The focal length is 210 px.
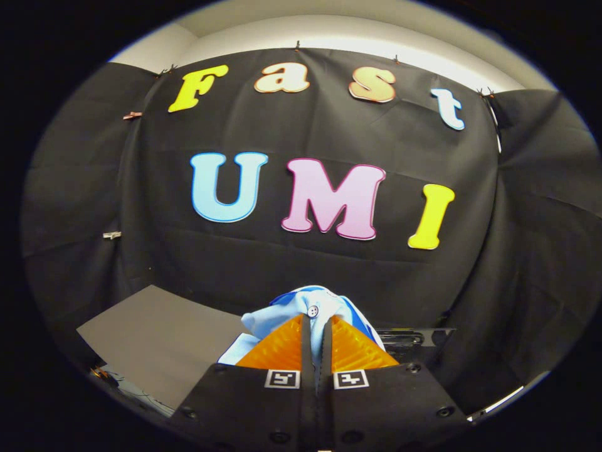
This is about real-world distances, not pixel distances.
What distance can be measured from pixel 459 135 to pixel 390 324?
105.7 cm

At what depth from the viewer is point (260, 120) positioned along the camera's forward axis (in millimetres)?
695

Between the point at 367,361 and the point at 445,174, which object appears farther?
the point at 445,174

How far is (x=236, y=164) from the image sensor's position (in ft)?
2.42

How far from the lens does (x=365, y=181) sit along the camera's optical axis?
0.71 m

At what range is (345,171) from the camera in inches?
28.01

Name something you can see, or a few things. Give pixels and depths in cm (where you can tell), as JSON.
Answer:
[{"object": "grey tabletop", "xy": [158, 342]}, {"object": "black cloth wall", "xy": [315, 263], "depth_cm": 78.5}, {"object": "pale strip", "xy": [503, 400]}]

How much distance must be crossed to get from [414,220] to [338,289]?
44.6 centimetres

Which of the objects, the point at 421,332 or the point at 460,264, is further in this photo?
the point at 460,264

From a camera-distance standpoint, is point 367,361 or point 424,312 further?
point 424,312

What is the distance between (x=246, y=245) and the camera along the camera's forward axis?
799mm

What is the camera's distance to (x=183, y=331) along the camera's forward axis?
1.052ft

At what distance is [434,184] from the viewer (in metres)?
0.68

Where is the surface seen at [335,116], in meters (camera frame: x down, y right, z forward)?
(-0.480, 0.119, 0.671)

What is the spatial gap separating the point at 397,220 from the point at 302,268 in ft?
1.40

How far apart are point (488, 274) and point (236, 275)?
114.7 cm

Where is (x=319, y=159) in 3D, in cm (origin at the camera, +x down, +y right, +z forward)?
(-27.7, 6.3, 71.2)

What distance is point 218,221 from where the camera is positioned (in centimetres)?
78.8
